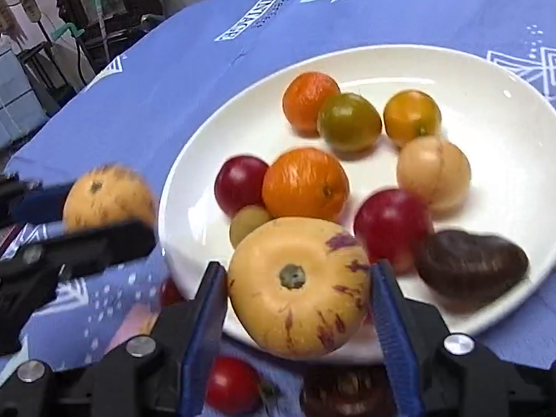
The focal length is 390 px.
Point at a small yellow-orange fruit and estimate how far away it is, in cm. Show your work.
Position in the image: (411, 116)
Edges: (384, 125), (438, 106)
Apparent size = √((438 - 384)² + (125 - 106)²) = 57 px
Real size ≈ 3.6 cm
Depth = focal length · real size / apparent size = 390 · 3.6 / 57 = 24.6 cm
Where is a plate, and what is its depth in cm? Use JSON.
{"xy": [527, 114], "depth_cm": 22.0}
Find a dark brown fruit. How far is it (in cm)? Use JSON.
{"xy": [471, 262], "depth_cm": 14.4}
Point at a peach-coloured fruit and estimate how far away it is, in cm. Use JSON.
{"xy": [432, 174], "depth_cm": 18.9}
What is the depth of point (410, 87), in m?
0.294
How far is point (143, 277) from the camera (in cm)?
24.2
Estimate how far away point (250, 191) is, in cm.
22.3
